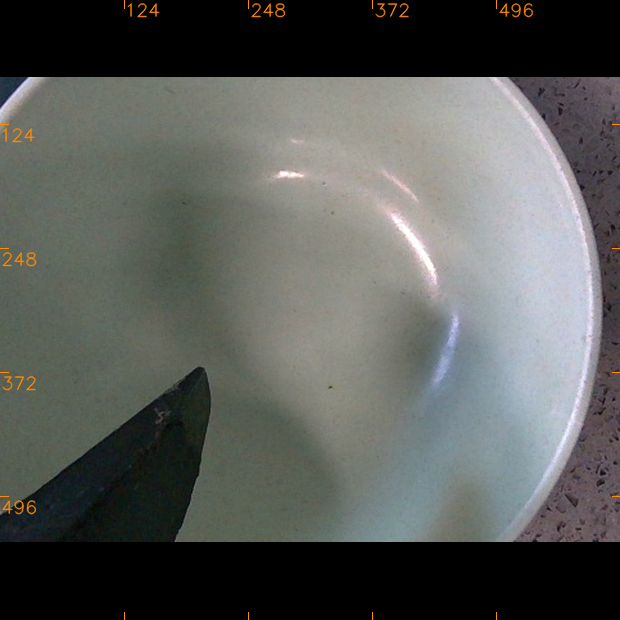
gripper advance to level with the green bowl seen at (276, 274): 2 inches
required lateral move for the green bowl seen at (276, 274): left
